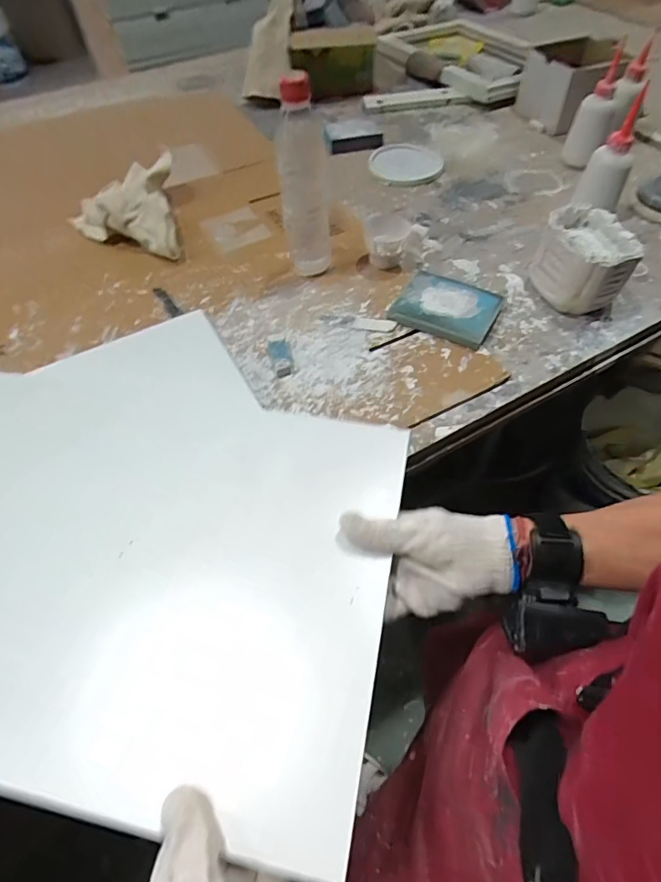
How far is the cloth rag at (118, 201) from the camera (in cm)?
70.8
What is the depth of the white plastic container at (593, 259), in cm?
59.2
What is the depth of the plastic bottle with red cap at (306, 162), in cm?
57.5
